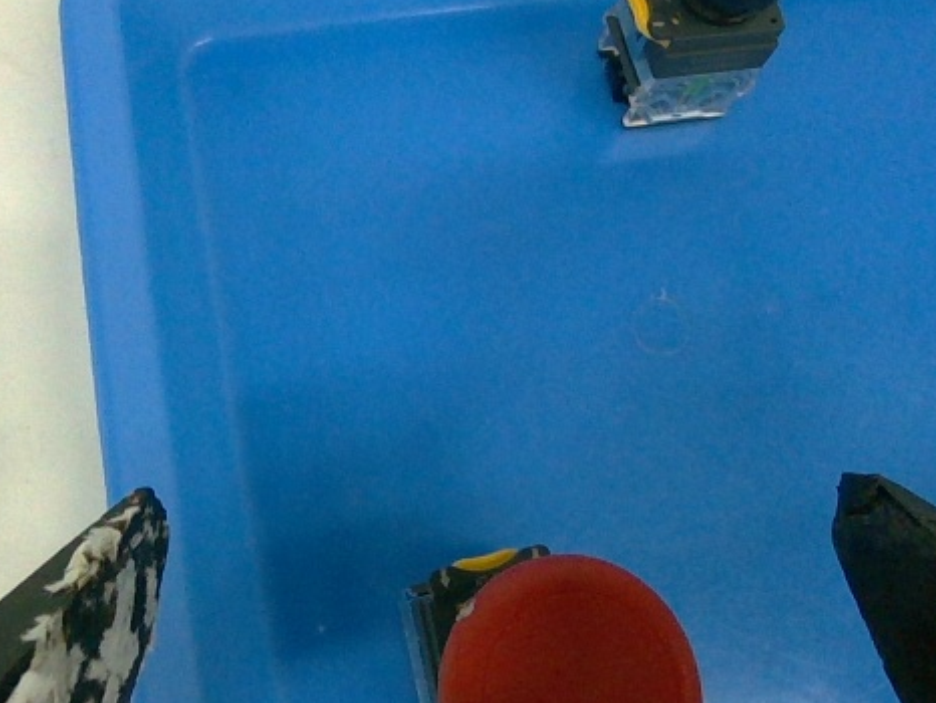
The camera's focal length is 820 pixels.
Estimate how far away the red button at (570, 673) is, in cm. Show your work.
True size ≈ 3.7 cm
Edge pixels: (438, 673), (697, 673)
Size in the image = 697 - 438 = 259 px
Depth = focal length * true size / size in the image = 820 * 3.7 / 259 = 11.7 cm
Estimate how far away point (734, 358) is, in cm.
21.4
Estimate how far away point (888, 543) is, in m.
0.09
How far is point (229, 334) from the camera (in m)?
0.20
